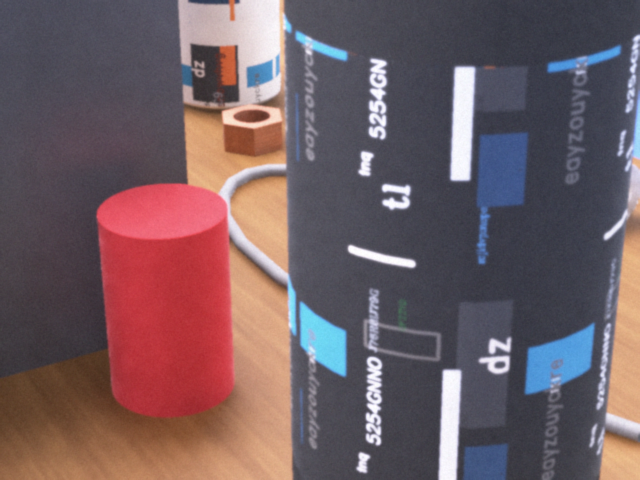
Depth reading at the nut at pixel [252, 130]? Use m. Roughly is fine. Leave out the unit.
0.60
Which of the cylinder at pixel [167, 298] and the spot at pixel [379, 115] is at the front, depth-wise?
spot at pixel [379, 115]
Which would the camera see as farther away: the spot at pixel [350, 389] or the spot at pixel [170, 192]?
spot at pixel [170, 192]
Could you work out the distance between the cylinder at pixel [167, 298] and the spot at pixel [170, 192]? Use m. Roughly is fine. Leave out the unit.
0.04
